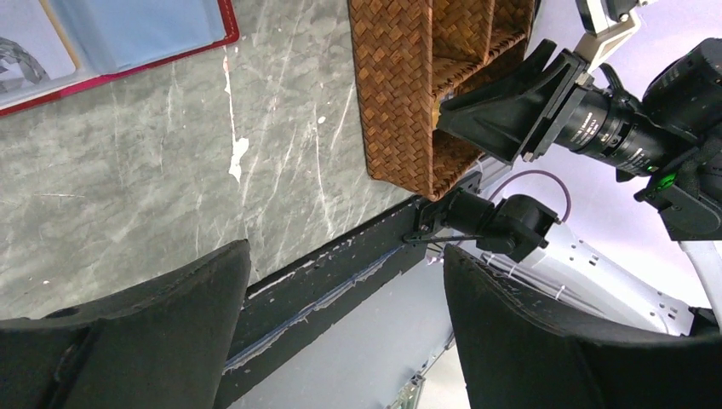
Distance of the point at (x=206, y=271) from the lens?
Approximately 10.8 centimeters.
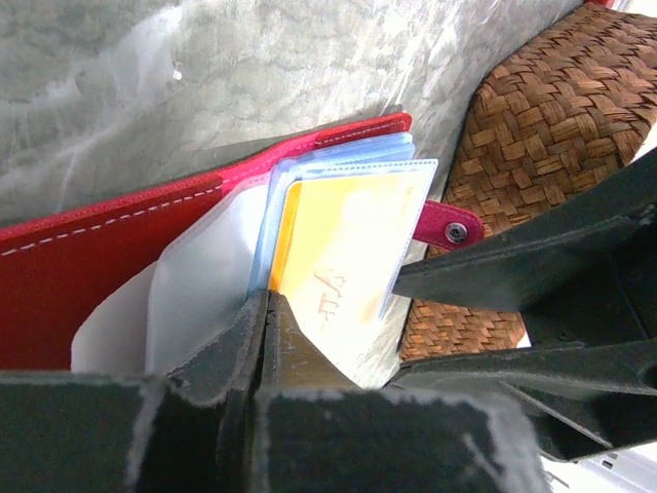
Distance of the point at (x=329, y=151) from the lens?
Approximately 13.9 centimeters.
